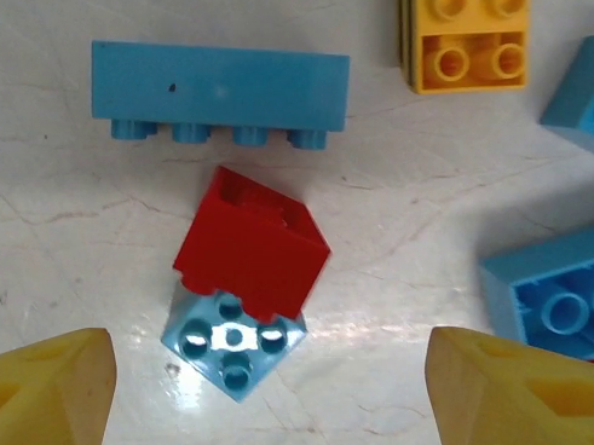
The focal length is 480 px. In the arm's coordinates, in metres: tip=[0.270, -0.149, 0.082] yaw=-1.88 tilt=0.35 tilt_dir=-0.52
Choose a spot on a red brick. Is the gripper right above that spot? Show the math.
Red brick: pixel (251, 247)
Where the gripper would land: (262, 316)
Error right in the image ≈ -0.002 m
Error up in the image ≈ 0.017 m
Image right, in the arm's axes = (cos(yaw), sin(yaw)) = (cos(-1.88), sin(-1.88)) = (-0.304, -0.953)
Image up, in the arm's axes = (-sin(yaw), cos(yaw)) = (0.953, -0.304)
Move = error right · image right + error up · image up = -0.002 · (-0.304, -0.953) + 0.017 · (0.953, -0.304) = (0.017, -0.003) m
Goal = tip + move = (0.270, -0.149) + (0.017, -0.003) = (0.287, -0.152) m
Distance to move = √(0.017² + (-0.003)²) = 0.017 m
Lined up (within 0.02 m)? 0.017 < 0.02, so yes
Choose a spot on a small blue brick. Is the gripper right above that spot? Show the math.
Small blue brick: pixel (234, 340)
Where the gripper would land: (262, 316)
Error right in the image ≈ -0.007 m
Error up in the image ≈ -0.019 m
Image right, in the arm's axes = (cos(yaw), sin(yaw)) = (cos(-1.88), sin(-1.88)) = (-0.304, -0.953)
Image up, in the arm's axes = (-sin(yaw), cos(yaw)) = (0.953, -0.304)
Move = error right · image right + error up · image up = -0.007 · (-0.304, -0.953) + (-0.019) · (0.953, -0.304) = (-0.016, 0.012) m
Goal = tip + move = (0.270, -0.149) + (-0.016, 0.012) = (0.254, -0.137) m
Distance to move = √((-0.016)² + 0.012²) = 0.02000 m
Lined up (within 0.02 m)? 0.02000 ≥ 0.02, so no
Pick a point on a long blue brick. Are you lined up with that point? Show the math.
Long blue brick: pixel (220, 88)
Where the gripper would land: (262, 316)
Error right in the image ≈ -0.009 m
Error up in the image ≈ 0.053 m
Image right, in the arm's axes = (cos(yaw), sin(yaw)) = (cos(-1.88), sin(-1.88)) = (-0.304, -0.953)
Image up, in the arm's axes = (-sin(yaw), cos(yaw)) = (0.953, -0.304)
Move = error right · image right + error up · image up = -0.009 · (-0.304, -0.953) + 0.053 · (0.953, -0.304) = (0.053, -0.008) m
Goal = tip + move = (0.270, -0.149) + (0.053, -0.008) = (0.323, -0.157) m
Distance to move = √(0.053² + (-0.008)²) = 0.054 m
Lined up (within 0.02 m)? 0.054 ≥ 0.02, so no
